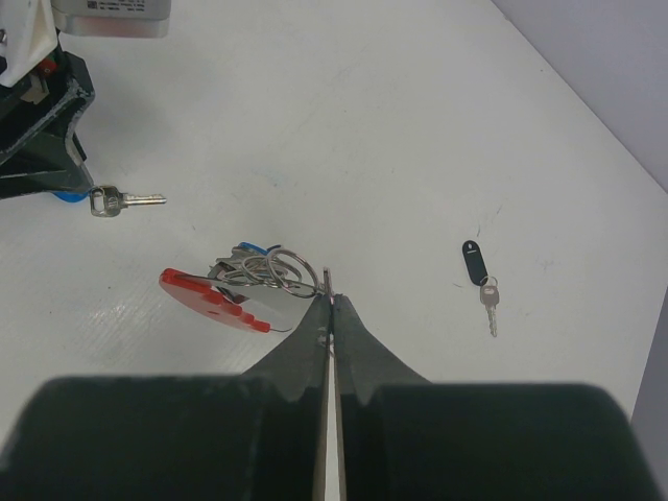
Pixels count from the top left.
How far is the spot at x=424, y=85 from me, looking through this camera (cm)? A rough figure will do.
45
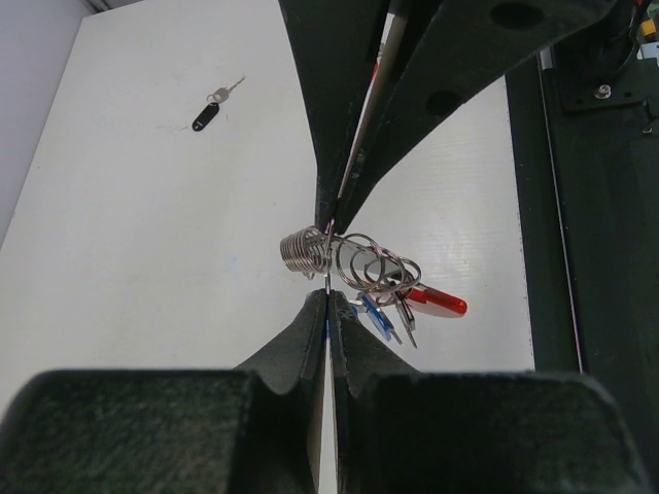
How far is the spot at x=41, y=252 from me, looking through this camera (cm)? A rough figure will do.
56
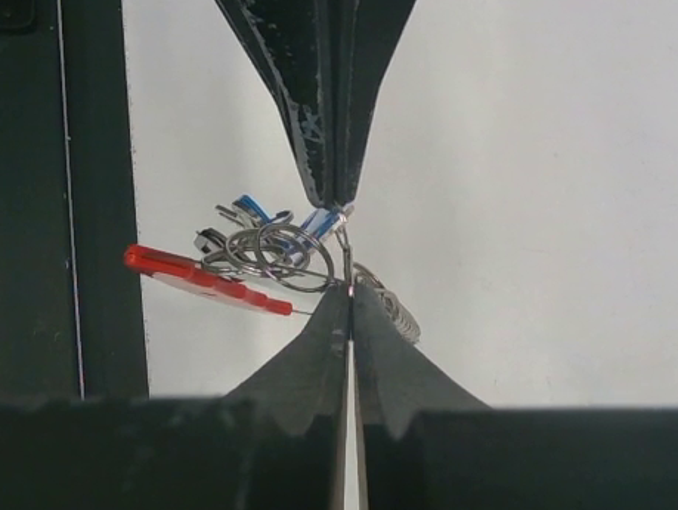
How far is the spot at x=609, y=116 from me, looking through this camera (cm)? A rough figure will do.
45
